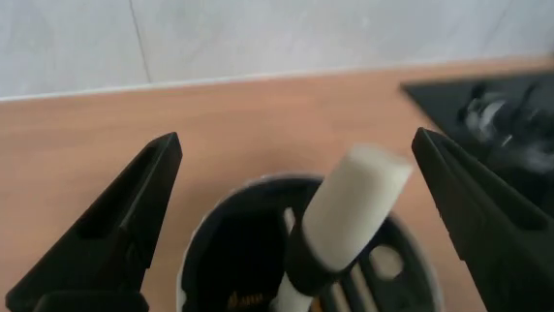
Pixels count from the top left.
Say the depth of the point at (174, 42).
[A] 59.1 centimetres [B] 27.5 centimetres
[A]

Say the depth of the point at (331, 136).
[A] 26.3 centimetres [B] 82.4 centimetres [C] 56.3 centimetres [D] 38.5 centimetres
[C]

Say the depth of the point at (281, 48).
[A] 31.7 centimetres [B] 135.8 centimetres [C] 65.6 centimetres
[C]

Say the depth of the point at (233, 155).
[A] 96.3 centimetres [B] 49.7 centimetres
[B]

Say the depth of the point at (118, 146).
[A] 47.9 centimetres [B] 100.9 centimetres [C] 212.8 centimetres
[A]

